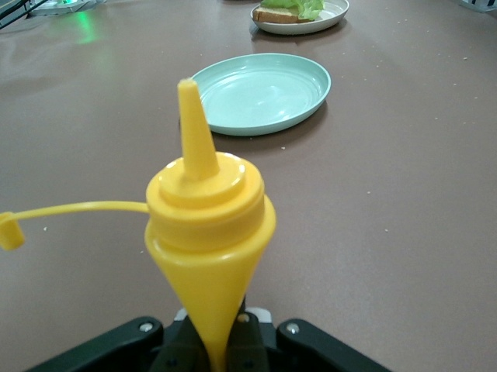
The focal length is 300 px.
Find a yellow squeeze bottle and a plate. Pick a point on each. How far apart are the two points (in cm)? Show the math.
Yellow squeeze bottle: at (211, 226), depth ≈ 9.0 cm
Plate: at (254, 94), depth ≈ 41.8 cm
Difference in the image plane ≈ 14.1 cm
Depth difference = 41.8 - 9.0 = 32.8 cm
Distance = sqrt(difference in the image plane^2 + depth difference^2) = sqrt(14.1^2 + 32.8^2) = 35.7 cm
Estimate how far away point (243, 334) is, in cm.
10.5
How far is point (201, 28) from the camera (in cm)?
66.0
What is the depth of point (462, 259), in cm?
22.3
